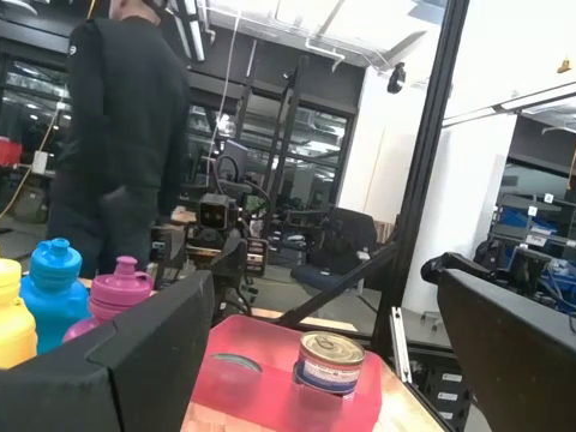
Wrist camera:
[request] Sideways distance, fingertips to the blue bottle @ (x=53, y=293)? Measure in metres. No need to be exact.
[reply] About 0.27 metres to the left.
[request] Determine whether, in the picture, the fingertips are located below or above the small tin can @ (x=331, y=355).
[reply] The fingertips appear above the small tin can @ (x=331, y=355) in the picture.
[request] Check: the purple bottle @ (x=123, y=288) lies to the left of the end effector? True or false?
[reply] true
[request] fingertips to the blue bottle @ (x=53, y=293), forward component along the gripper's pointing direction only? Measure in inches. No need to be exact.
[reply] That'd be 10 inches.
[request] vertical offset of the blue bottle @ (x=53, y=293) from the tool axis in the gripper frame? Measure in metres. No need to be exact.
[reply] The TCP, moving up or down in gripper coordinates to center on the blue bottle @ (x=53, y=293), needs to go 0.16 metres down.
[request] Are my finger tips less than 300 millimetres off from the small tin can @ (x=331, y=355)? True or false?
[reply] false
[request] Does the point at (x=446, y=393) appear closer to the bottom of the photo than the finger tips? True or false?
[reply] True.
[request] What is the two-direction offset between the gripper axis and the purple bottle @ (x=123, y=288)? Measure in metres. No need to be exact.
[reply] Move the gripper 0.15 metres to the left and 0.11 metres down.
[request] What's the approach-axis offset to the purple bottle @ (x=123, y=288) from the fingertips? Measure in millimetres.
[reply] About 182 millimetres, forward only.
